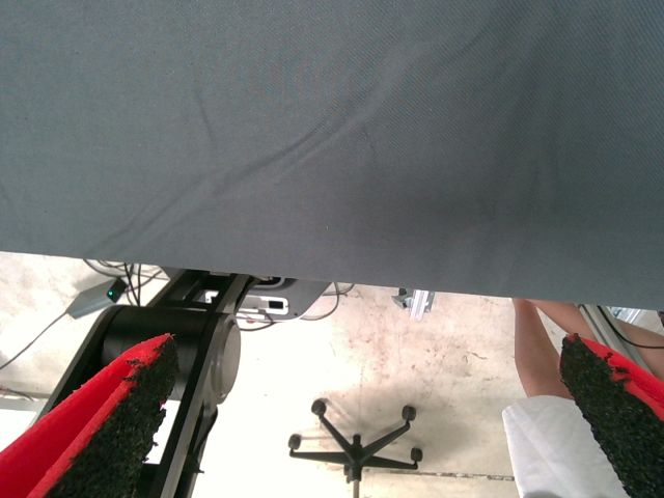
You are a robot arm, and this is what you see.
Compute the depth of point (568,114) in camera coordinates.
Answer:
17.7 centimetres
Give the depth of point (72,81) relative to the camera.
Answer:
17.8 centimetres
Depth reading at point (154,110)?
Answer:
18.4 centimetres
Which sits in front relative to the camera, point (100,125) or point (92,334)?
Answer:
point (100,125)
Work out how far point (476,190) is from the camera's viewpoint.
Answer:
20.1 centimetres
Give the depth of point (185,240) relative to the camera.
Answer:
22.7 centimetres
